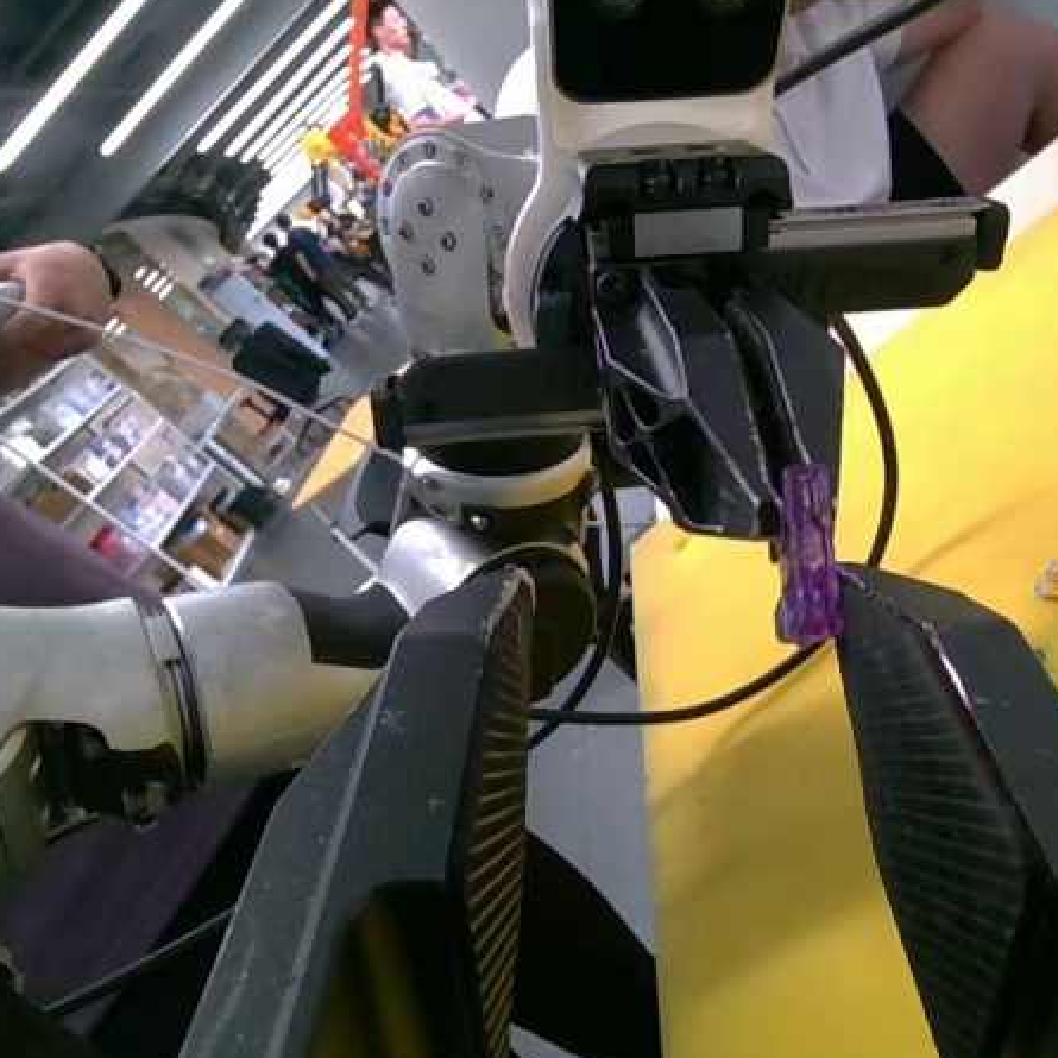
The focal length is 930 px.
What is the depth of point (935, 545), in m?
0.389
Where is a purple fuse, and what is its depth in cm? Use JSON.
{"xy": [802, 552], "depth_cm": 9.4}
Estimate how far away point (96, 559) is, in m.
0.715
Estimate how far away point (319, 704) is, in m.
0.316
